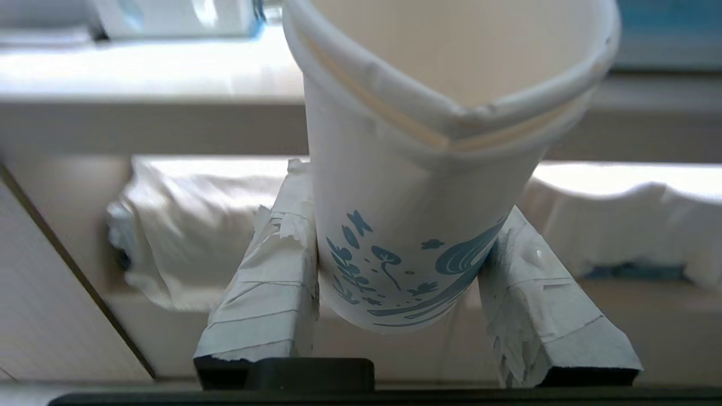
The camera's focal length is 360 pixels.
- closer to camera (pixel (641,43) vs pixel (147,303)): Pixel (641,43).
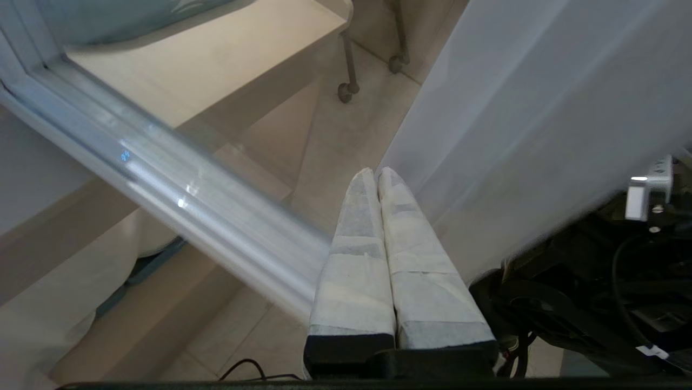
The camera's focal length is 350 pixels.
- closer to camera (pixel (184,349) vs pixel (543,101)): Pixel (543,101).
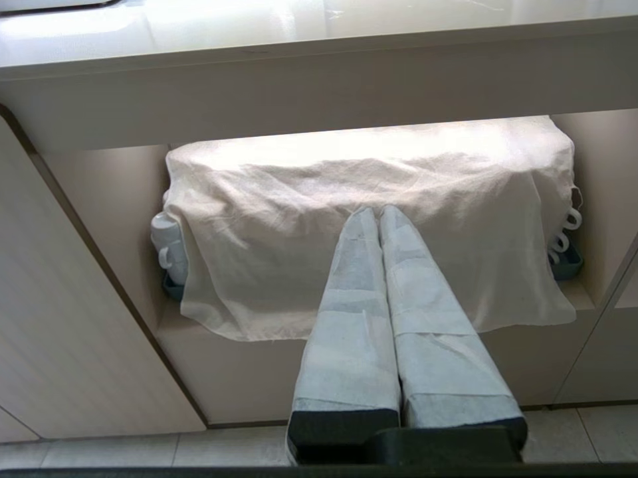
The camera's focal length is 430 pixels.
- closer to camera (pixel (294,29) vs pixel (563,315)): Pixel (294,29).
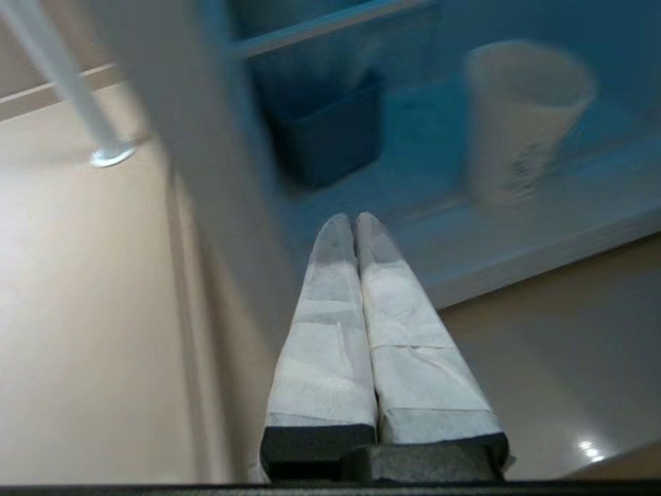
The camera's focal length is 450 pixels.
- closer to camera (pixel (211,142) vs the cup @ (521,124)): Pixel (211,142).
